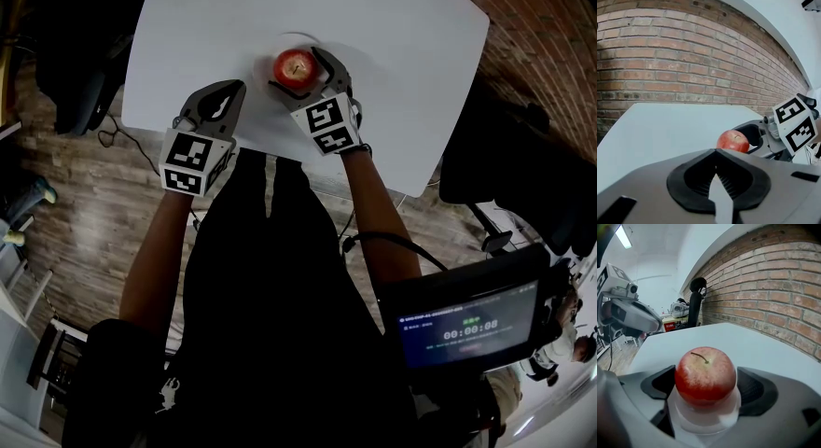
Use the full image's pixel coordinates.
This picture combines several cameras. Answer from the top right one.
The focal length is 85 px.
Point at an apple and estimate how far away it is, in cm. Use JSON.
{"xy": [732, 141], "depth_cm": 17.4}
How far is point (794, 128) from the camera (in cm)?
10.2
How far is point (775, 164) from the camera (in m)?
0.063
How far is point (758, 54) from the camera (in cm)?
59.8
